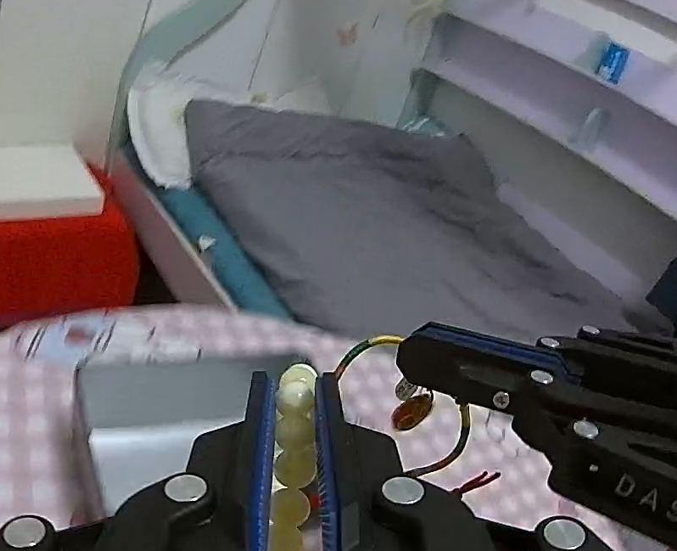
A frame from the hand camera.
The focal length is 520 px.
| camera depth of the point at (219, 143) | 1.19 m |
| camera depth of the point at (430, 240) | 1.21 m |
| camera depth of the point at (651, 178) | 1.38 m |
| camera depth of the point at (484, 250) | 1.29 m |
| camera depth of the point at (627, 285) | 1.48 m |
